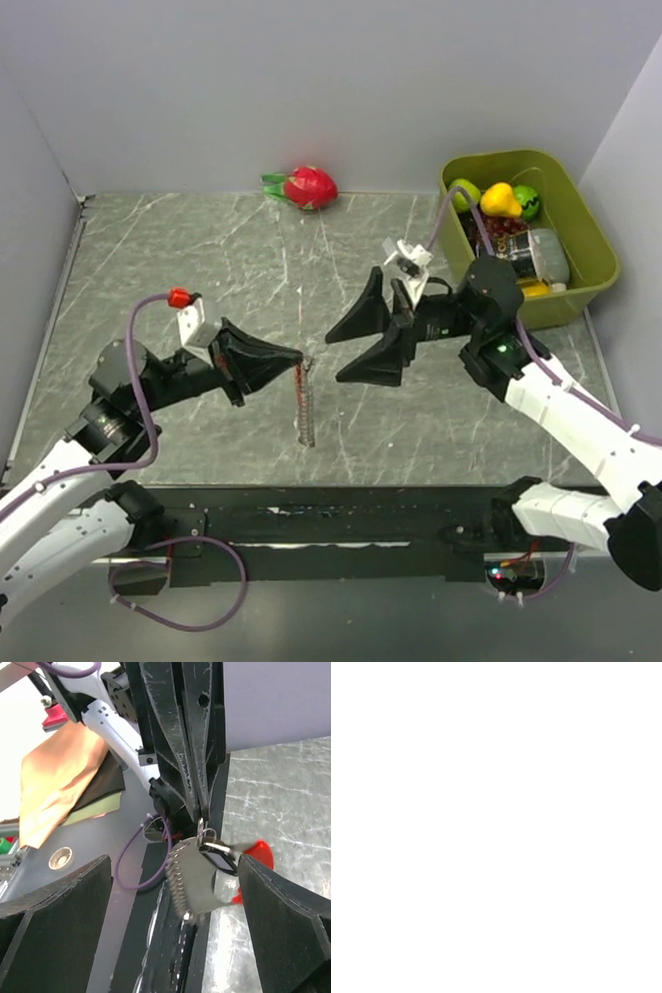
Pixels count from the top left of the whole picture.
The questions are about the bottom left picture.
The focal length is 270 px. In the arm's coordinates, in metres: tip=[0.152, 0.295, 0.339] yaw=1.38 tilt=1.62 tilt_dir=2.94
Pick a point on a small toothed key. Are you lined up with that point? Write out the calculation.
Small toothed key: at (189, 884)
Spot straight below the gripper: (249, 990)
Error right in the picture ≈ -0.010 m
Error up in the picture ≈ 0.022 m
Picture right, in the arm's axes = (cos(yaw), sin(yaw)) = (cos(1.38), sin(1.38)) = (0.190, 0.982)
Picture up, in the arm's axes = (-sin(yaw), cos(yaw)) = (-0.982, 0.190)
Move = error right × picture right + error up × picture up = -0.010 × (0.190, 0.982) + 0.022 × (-0.982, 0.190) = (-0.024, -0.006) m
Goal = tip + move = (0.152, 0.295) + (-0.024, -0.006) = (0.128, 0.289) m
Length of the move = √((-0.024)² + (-0.006)²) = 0.025 m
Lined up (within 0.02 m)? 0.025 ≥ 0.02, so no
